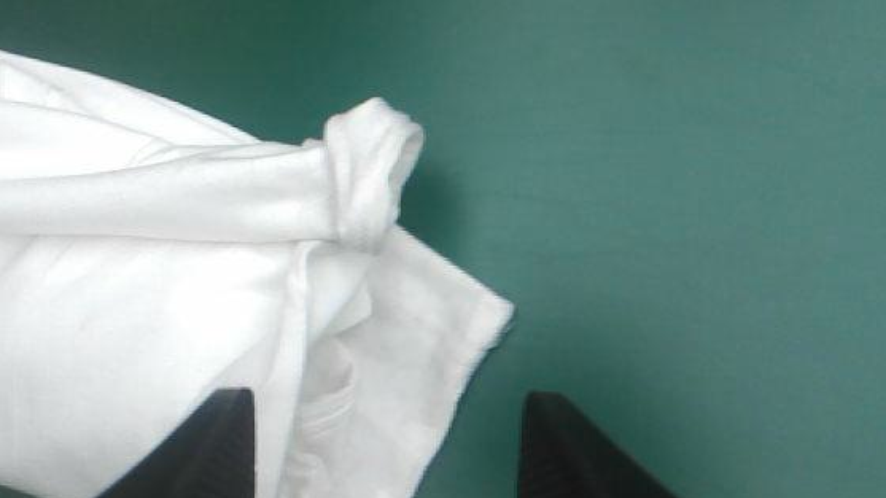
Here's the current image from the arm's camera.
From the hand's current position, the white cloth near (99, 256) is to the left.
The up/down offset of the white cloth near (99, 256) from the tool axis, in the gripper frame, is 3.0 centimetres down.
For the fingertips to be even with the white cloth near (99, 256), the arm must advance 15.2 centimetres.
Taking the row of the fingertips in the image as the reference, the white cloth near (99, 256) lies above it.
